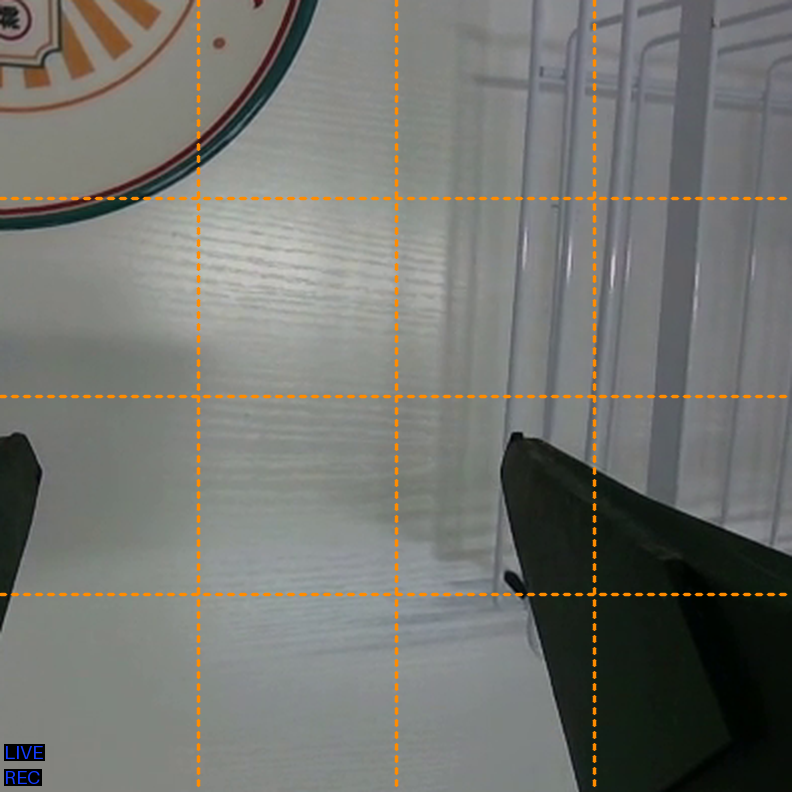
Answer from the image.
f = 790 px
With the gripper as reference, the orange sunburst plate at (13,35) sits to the left.
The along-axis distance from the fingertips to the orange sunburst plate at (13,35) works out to 139mm.
